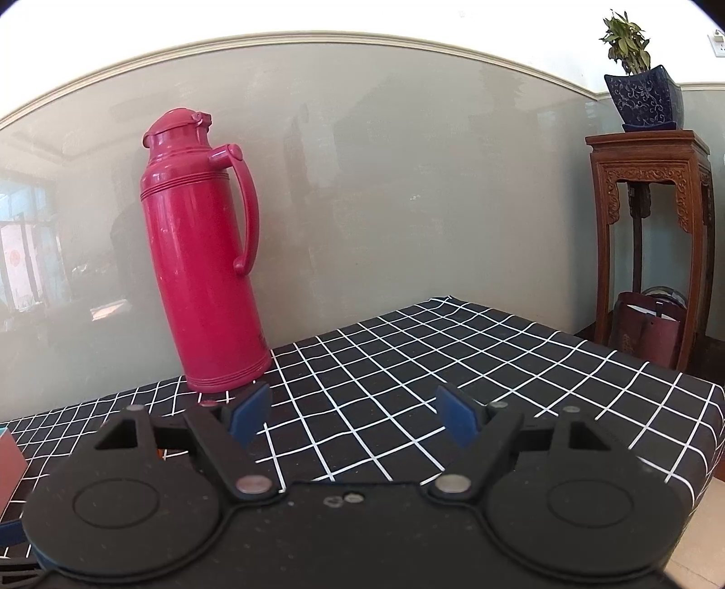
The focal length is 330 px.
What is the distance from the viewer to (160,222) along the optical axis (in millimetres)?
366

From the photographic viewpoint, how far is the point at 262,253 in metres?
0.523

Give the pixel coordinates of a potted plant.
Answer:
(644, 91)

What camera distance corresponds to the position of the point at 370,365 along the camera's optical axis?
0.423 meters

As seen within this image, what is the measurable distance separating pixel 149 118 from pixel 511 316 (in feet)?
2.150

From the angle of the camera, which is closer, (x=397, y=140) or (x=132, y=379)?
(x=132, y=379)

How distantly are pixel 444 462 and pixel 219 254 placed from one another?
33.9 centimetres

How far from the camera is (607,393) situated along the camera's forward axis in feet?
0.820

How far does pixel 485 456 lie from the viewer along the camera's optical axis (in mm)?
65

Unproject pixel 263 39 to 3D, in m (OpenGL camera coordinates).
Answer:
(-0.160, 0.470, -0.436)

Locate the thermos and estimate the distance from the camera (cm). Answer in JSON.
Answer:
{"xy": [204, 272], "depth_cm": 38.7}

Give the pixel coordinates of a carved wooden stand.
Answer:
(643, 190)

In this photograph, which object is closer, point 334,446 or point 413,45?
point 334,446

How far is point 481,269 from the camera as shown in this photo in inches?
27.24

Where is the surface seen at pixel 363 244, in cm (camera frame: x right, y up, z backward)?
(1.4, 10.9, -58.3)

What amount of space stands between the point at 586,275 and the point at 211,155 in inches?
40.47

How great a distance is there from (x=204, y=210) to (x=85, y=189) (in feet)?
0.846

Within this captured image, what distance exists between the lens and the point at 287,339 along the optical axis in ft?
1.845

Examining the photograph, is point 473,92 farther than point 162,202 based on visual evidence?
Yes

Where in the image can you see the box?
[9,458]

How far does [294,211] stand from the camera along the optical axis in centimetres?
52.9
